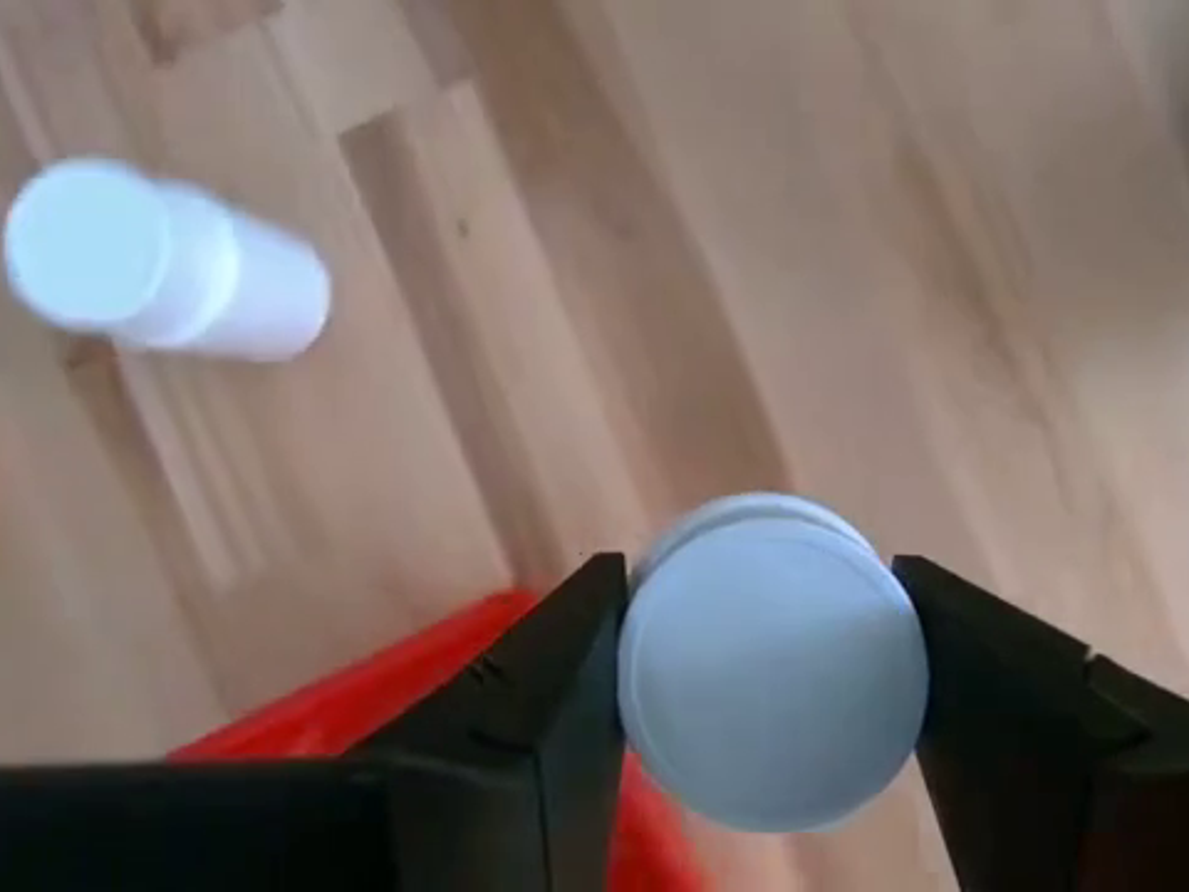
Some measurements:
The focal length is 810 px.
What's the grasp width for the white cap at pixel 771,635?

My estimate is 3.5 cm.

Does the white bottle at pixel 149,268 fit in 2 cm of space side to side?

no

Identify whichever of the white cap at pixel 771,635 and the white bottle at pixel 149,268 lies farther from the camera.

The farther one is the white bottle.

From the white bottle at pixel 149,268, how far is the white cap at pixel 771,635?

Looks like 16.0 cm.

